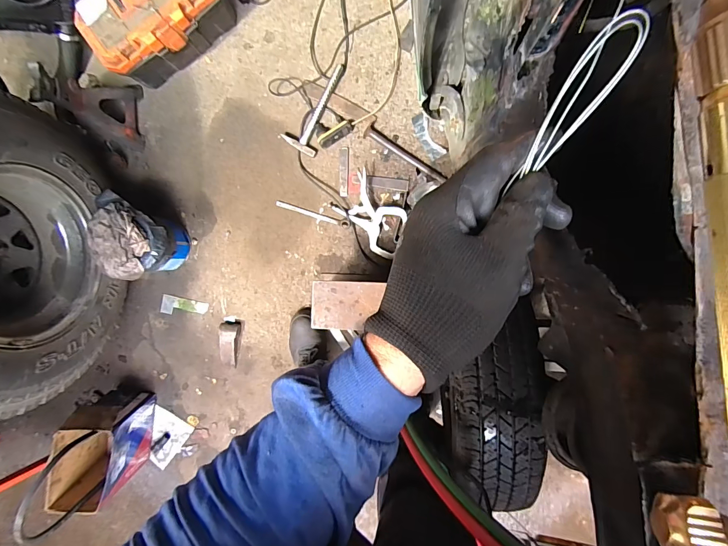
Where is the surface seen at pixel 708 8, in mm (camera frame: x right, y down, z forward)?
(132, -101, 142)

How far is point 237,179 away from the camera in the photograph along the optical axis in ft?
3.970

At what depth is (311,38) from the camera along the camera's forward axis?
116.7cm

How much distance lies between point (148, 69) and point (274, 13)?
42.6cm

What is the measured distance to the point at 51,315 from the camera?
94.6cm

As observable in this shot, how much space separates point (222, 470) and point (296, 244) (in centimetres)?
99.9

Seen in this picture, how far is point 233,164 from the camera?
1209 millimetres

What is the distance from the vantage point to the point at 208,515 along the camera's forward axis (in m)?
0.226

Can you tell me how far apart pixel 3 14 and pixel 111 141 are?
37.6 centimetres

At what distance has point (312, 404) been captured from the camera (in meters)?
0.209

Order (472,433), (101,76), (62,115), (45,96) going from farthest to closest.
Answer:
(101,76)
(62,115)
(45,96)
(472,433)

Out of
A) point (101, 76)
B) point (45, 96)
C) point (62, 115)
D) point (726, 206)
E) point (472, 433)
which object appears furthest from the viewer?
point (101, 76)

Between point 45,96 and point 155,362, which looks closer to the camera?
point 45,96

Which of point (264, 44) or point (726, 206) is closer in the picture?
point (726, 206)

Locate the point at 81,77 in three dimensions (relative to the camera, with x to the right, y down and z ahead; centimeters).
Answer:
(-91.5, -63.3, 119.8)

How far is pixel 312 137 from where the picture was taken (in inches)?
46.02

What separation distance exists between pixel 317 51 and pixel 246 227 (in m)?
0.599

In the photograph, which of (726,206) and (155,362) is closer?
(726,206)

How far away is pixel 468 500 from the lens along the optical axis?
41.1cm

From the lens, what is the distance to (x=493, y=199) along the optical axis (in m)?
0.220

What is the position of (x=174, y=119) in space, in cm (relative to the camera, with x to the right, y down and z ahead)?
(-62.4, -50.6, 121.9)

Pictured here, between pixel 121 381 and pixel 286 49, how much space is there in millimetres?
1233

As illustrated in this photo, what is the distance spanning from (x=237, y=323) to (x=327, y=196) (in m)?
0.511
